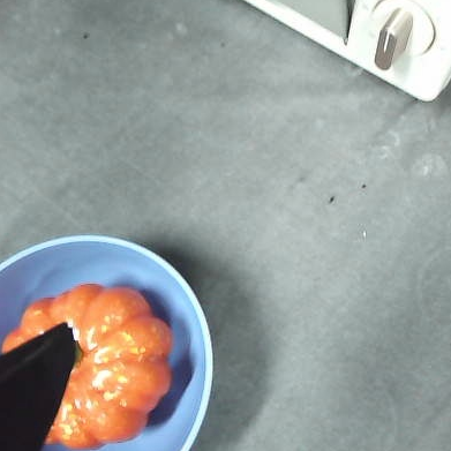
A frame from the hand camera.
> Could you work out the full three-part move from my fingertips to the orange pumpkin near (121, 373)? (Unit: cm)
Left: 6.8 cm, then down: 8.7 cm, then forward: 9.7 cm.
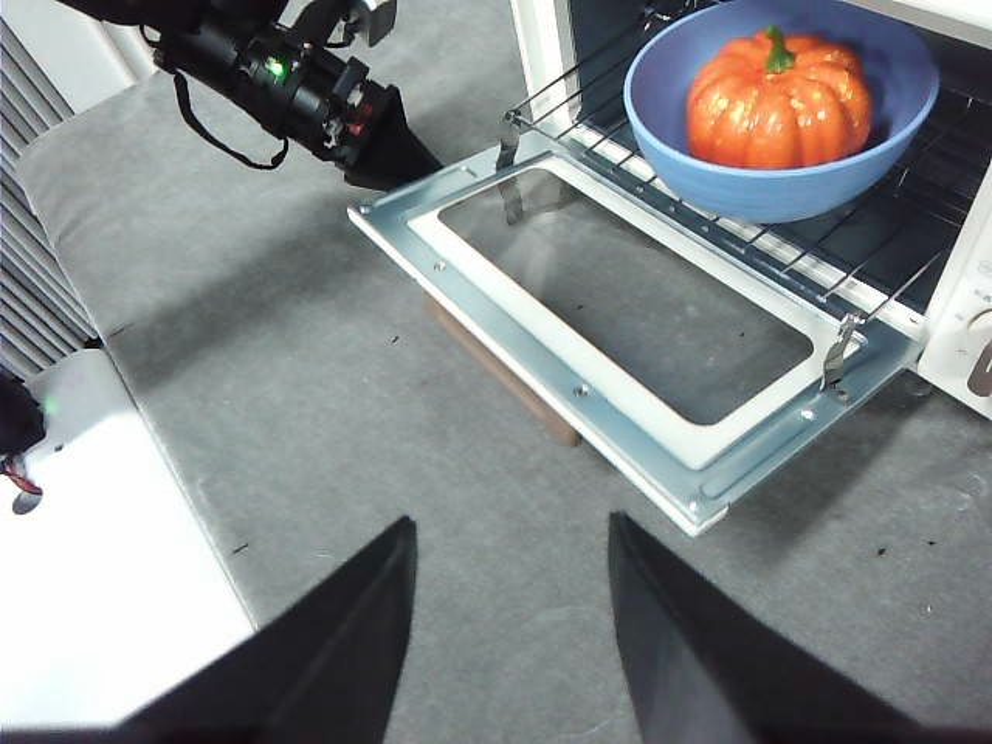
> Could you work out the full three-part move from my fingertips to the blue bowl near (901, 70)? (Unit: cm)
Right: 17.2 cm, then up: 8.3 cm, then forward: 23.0 cm.
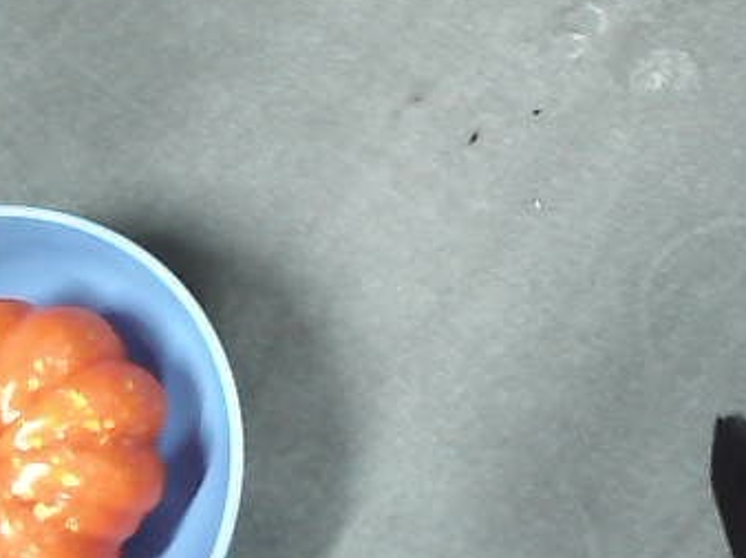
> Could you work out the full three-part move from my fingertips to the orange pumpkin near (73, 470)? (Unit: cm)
Left: 6.7 cm, then down: 7.5 cm, then forward: 10.0 cm.
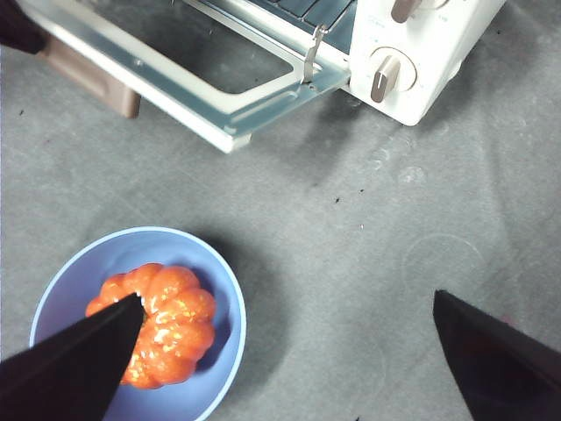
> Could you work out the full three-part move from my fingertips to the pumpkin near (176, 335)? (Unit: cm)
Left: 6.9 cm, then down: 8.8 cm, then forward: 9.5 cm.
